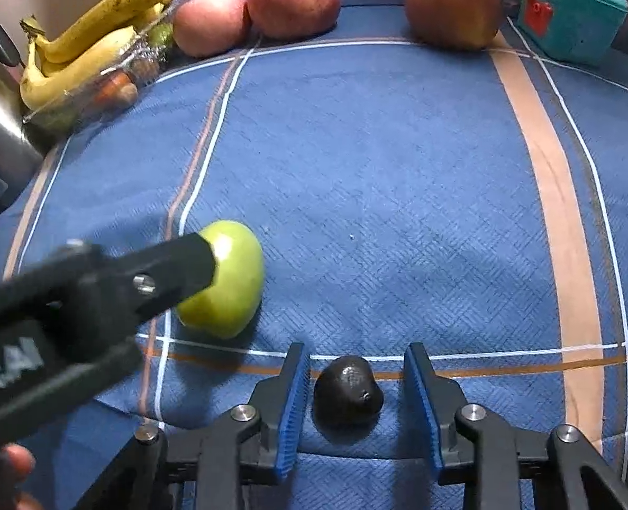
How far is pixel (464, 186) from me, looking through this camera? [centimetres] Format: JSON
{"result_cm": 14.7}
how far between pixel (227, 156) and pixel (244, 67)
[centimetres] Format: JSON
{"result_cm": 9.5}
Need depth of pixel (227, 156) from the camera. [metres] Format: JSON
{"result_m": 0.188}
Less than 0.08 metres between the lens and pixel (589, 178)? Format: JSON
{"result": false}
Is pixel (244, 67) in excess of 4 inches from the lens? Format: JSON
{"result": true}
